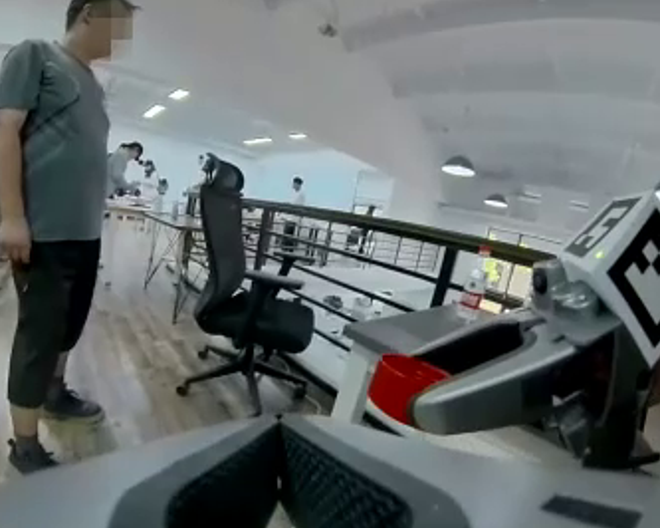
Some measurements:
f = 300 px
Where in the image can you see a red cup?
<401, 388>
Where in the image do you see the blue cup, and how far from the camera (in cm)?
I'd need a view that shows the blue cup, and this one doesn't.
Depth of point <135, 268> from the viewer in cm?
299.2 centimetres
